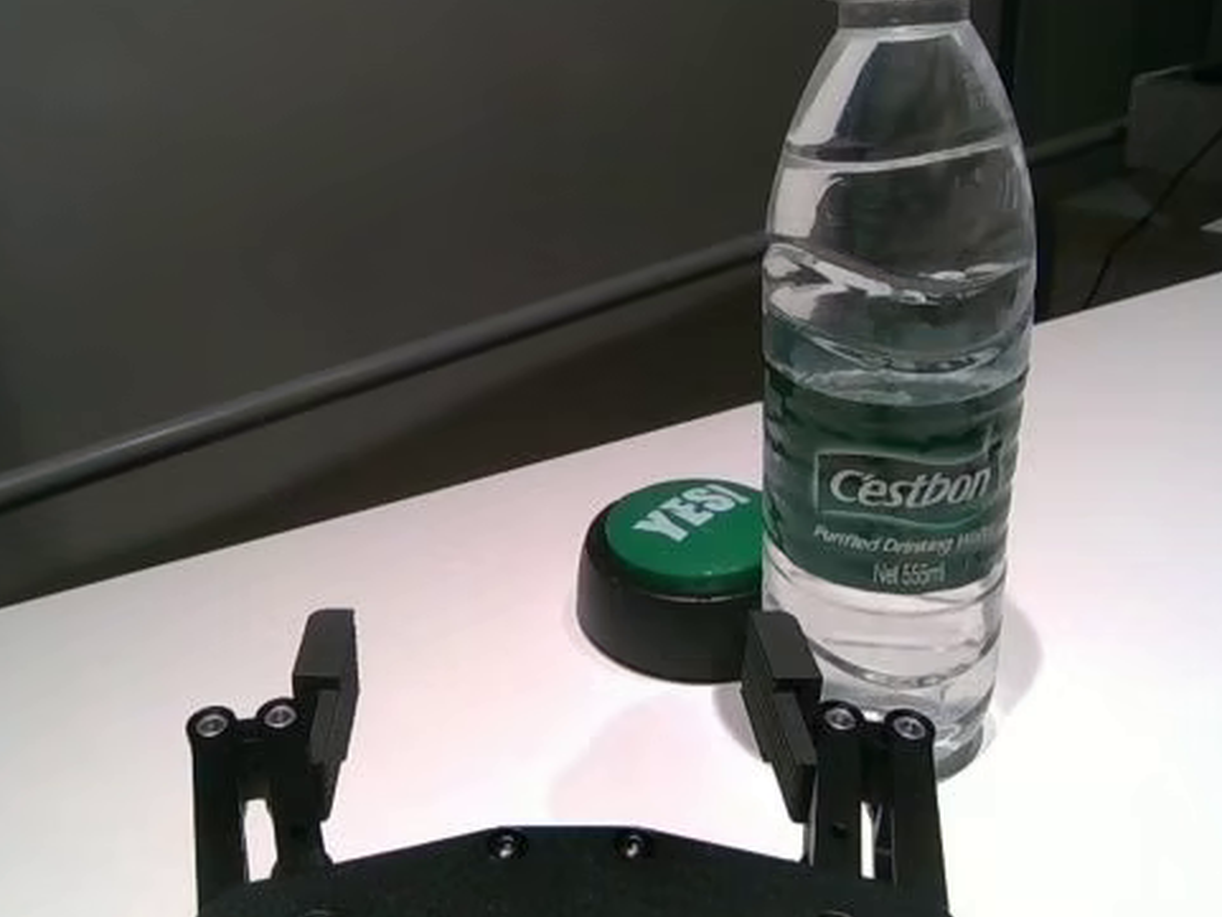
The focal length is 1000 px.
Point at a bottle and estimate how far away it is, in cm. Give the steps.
Position in the image: (895, 346)
Endpoints: (764, 331), (1031, 336)
Size in pixels = sqrt((1031 - 764)**2 + (336 - 331)**2) = 267 px
Actual size ~ 6.0 cm
Distance = focal length * actual size / size in pixels = 1000 * 6.0 / 267 = 22.5 cm
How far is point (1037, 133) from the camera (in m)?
1.374
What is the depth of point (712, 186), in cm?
103.1
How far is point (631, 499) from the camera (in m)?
0.362
